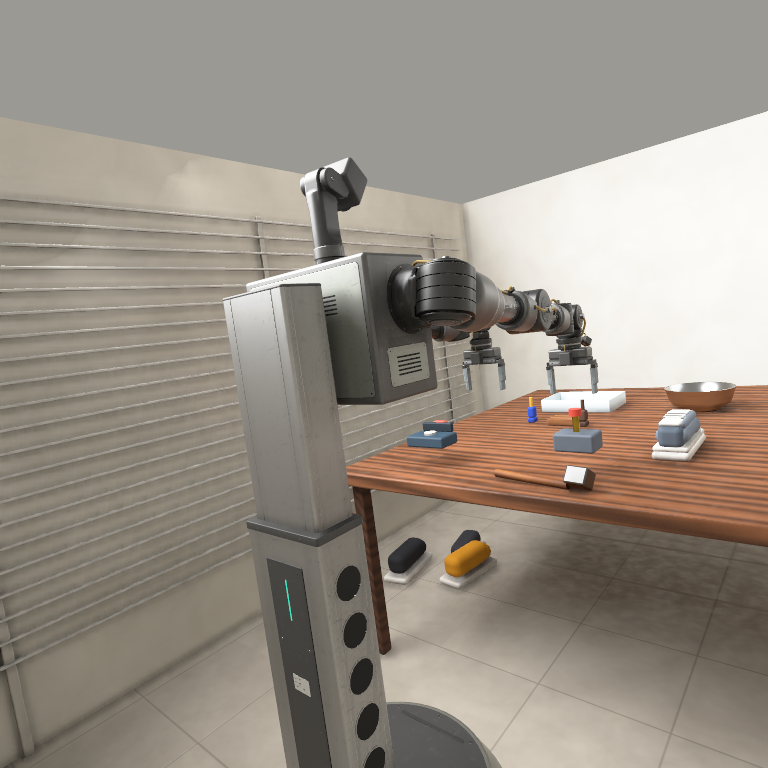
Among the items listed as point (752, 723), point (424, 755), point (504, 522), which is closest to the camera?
point (424, 755)

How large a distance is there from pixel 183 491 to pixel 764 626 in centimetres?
228.4

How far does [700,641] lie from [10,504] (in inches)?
95.53

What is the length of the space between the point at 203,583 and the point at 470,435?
1.31 meters

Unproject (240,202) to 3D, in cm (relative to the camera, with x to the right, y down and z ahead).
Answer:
(-67.0, -84.7, 238.9)

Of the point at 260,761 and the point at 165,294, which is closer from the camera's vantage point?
the point at 260,761

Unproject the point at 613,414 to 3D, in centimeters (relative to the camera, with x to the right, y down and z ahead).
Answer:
(102.5, 13.6, 228.6)

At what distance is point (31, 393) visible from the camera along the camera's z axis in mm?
1745

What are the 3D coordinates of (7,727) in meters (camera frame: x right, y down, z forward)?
(-1.228, 1.120, 1.670)

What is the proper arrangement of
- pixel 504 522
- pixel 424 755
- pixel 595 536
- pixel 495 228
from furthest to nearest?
pixel 495 228, pixel 504 522, pixel 595 536, pixel 424 755

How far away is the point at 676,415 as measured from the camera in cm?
160.4

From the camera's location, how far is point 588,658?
5.961 ft

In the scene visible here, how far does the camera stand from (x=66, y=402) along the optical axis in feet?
5.98

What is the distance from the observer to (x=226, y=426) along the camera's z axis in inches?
90.63

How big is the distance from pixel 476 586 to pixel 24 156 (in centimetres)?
248.4

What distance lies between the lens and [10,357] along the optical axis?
5.588ft

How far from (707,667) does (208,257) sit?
8.019 ft

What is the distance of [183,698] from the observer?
1880mm

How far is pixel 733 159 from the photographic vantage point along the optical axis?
2750mm

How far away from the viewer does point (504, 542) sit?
282.8 cm

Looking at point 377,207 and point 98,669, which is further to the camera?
point 377,207

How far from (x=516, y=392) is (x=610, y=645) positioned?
213.1 centimetres

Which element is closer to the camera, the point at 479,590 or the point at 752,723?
the point at 752,723
